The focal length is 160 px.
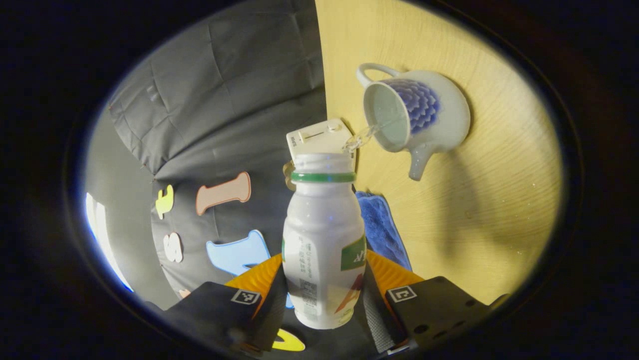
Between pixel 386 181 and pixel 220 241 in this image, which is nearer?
pixel 386 181

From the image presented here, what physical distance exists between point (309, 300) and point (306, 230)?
6.9 cm

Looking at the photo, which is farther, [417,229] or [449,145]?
[417,229]

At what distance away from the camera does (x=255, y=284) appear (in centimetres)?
7.8

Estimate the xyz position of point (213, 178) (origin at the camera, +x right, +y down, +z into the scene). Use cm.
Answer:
(-49.4, -1.9, 61.8)

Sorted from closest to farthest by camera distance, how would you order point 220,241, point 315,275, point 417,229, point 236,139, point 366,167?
point 315,275
point 417,229
point 366,167
point 220,241
point 236,139

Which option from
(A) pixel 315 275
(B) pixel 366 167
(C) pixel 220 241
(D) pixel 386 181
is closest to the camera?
(A) pixel 315 275

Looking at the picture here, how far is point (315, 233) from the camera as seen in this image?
0.079 metres

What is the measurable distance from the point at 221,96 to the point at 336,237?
660 millimetres

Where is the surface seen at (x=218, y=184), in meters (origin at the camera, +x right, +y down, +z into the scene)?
(-0.447, 0.013, 0.602)

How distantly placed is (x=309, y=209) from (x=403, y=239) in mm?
345

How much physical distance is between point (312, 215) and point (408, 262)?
14.86 inches

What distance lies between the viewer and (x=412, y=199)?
0.258m

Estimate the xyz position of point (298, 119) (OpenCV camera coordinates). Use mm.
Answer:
(-81, -285, 581)

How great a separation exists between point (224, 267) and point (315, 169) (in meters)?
0.633

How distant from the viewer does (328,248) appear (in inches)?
3.06

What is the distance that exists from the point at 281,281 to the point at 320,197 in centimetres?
7.7

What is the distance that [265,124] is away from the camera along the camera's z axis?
1.894 ft

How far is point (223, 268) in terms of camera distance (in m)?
0.441

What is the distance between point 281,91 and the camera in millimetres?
483

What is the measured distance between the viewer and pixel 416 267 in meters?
0.276

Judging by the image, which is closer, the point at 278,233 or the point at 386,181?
the point at 386,181

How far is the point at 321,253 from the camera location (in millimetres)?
78
